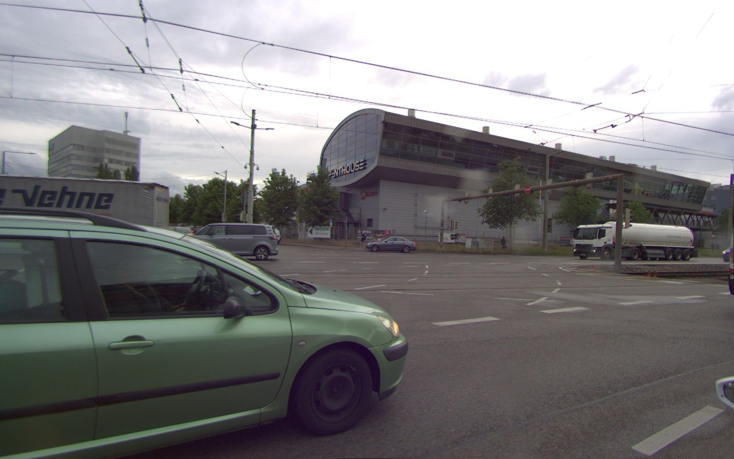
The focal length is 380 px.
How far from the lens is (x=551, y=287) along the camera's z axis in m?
12.2

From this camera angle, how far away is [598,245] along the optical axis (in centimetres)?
3311

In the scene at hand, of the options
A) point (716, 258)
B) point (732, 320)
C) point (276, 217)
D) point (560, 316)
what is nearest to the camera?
point (560, 316)

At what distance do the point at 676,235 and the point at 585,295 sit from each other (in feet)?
117

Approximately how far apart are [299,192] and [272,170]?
4.53 m

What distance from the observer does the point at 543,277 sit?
51.1 ft

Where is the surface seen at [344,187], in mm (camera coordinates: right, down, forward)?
(-4209, -7077, 62088)

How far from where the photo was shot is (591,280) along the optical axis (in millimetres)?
15166

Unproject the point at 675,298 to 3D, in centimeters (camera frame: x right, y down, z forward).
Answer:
(870, 182, 1072)

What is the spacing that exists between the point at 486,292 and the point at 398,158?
3944 cm

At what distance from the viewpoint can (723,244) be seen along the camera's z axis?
29.1ft

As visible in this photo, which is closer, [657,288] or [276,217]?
[657,288]

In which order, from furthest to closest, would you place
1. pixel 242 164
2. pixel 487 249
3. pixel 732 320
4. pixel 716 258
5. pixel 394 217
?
pixel 394 217, pixel 487 249, pixel 242 164, pixel 716 258, pixel 732 320

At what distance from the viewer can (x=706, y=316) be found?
317 inches

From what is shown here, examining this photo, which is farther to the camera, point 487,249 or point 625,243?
point 487,249

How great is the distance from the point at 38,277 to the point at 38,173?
24.1 meters

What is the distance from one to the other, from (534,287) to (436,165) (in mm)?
41006

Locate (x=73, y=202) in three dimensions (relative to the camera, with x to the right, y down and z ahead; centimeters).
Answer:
(-1614, -156, 2049)

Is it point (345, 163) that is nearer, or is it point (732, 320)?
point (732, 320)

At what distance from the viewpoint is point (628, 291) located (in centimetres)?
1190

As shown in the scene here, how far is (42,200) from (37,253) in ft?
79.0

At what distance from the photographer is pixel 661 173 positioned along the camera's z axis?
7899 centimetres

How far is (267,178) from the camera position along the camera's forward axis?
51432mm
